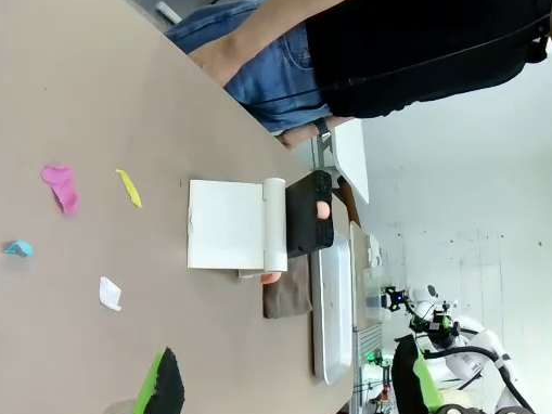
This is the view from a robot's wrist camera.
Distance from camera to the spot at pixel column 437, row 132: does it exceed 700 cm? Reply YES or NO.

NO

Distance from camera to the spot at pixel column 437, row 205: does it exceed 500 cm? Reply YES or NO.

NO

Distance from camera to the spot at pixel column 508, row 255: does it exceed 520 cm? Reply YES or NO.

NO

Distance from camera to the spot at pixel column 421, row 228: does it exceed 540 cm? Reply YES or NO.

NO

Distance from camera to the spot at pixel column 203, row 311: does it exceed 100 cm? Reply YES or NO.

NO

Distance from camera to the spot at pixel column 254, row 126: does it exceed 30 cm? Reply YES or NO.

YES

